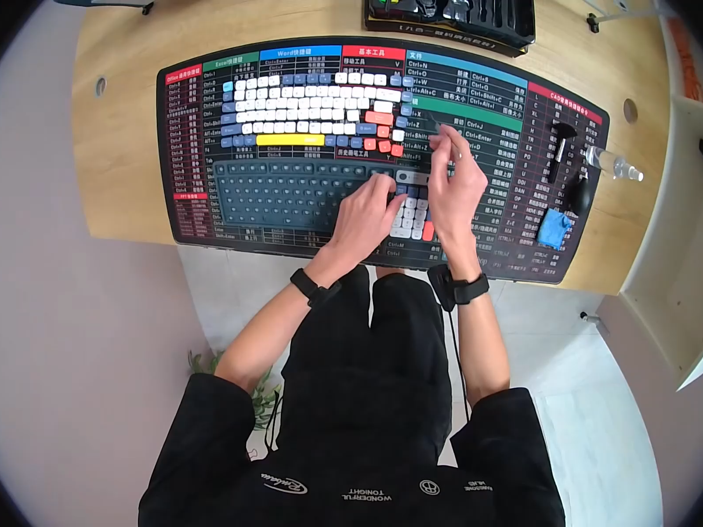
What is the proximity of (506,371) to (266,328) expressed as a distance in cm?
35.1

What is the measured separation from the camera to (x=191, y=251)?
1519 mm

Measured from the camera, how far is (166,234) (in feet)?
1.703

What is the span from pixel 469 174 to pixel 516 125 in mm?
194

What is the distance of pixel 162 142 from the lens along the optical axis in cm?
40.7

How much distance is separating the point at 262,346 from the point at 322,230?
228 mm

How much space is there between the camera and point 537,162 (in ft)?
1.183

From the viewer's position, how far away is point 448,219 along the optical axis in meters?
0.317

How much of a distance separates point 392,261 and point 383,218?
14.2 centimetres

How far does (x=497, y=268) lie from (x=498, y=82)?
0.348 metres

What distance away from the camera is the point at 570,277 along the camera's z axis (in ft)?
1.529

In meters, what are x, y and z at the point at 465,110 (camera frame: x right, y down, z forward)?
(0.176, -0.240, 0.343)

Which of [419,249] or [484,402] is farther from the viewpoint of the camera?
[419,249]

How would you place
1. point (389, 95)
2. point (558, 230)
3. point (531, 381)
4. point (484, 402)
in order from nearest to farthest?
point (484, 402), point (389, 95), point (558, 230), point (531, 381)

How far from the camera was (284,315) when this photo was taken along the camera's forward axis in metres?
0.361

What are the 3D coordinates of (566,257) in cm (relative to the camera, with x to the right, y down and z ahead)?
(45.6, -1.8, 43.7)

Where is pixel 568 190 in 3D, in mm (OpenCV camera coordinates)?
(407, -141, 372)

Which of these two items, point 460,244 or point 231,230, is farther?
point 231,230

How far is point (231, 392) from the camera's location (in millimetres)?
263

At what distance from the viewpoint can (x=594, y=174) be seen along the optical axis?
0.335 metres

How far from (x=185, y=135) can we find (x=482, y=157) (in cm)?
53.4

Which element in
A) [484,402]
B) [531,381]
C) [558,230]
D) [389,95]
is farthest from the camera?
[531,381]

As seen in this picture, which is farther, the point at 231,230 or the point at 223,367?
the point at 231,230
